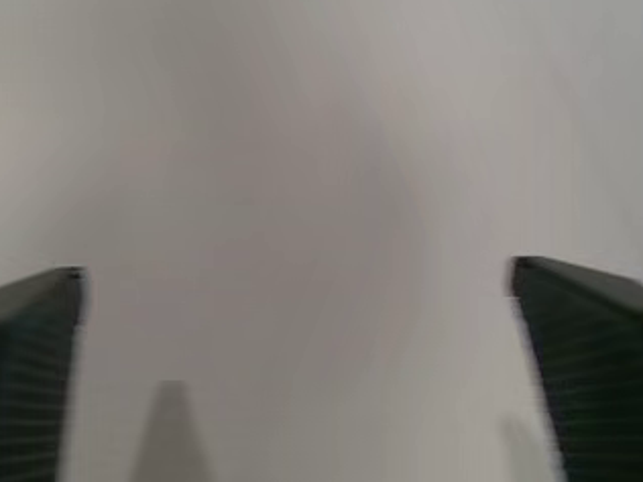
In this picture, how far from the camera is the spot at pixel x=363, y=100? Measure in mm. 168
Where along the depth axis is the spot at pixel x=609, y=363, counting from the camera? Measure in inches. 3.2
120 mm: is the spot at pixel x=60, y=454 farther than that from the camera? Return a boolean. False
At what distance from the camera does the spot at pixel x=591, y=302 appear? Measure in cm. 8.6
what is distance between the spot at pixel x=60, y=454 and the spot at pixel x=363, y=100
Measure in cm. 10.3
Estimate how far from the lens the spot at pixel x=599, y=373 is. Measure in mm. 85
